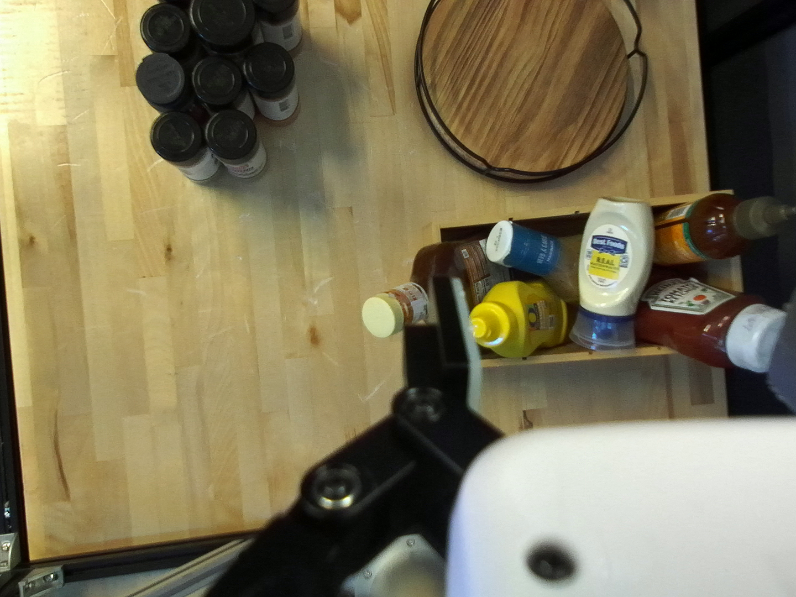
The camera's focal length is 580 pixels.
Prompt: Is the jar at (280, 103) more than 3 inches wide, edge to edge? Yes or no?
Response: No.

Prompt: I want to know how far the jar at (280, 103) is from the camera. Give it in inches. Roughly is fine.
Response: Close to 21 inches.

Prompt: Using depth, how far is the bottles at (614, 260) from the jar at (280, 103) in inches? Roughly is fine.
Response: 13 inches

